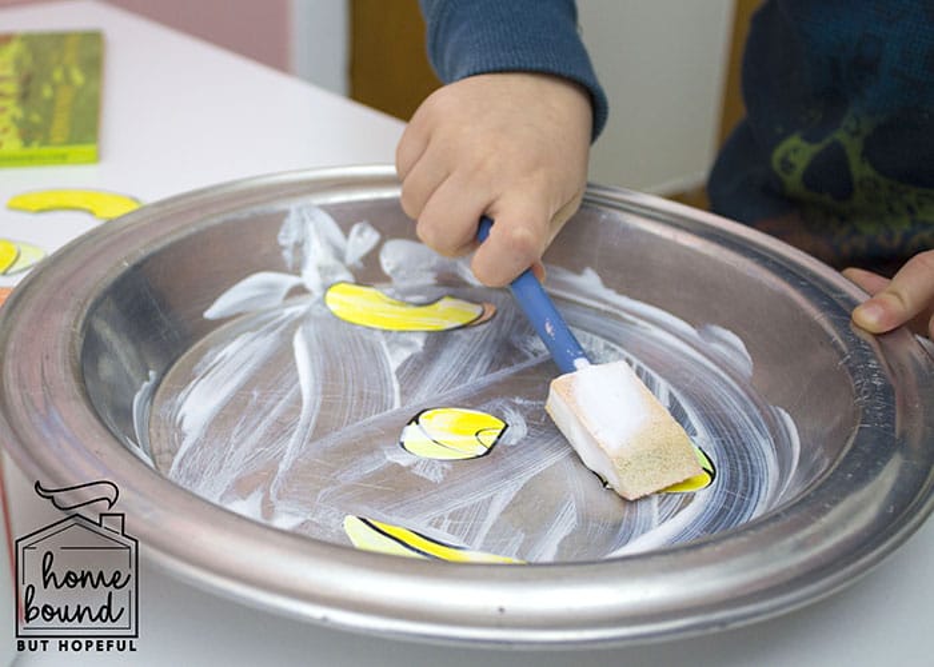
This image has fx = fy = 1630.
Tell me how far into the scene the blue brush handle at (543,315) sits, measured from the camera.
Looking through the camera, the blue brush handle at (543,315) is about 61.6 cm away.
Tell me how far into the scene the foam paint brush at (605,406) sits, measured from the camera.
Looking through the camera, the foam paint brush at (605,406) is about 56.4 cm away.
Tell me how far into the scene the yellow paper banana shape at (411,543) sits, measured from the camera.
Looking through the camera, the yellow paper banana shape at (411,543) is about 51.9 cm away.
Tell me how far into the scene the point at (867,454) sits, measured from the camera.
Looking through the camera, the point at (867,454) is about 51.1 cm away.
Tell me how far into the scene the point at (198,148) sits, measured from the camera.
Looking through the camera, the point at (198,148) is about 77.6 cm away.
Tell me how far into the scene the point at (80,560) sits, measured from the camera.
Looking through the camera, the point at (80,560) is about 49.7 cm away.
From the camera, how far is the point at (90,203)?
Measured from the camera, the point at (90,203) is 71.0 cm away.
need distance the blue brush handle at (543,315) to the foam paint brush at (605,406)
distance from the blue brush handle at (543,315) to the foam paint brush at (605,406) is roughly 6.4 cm
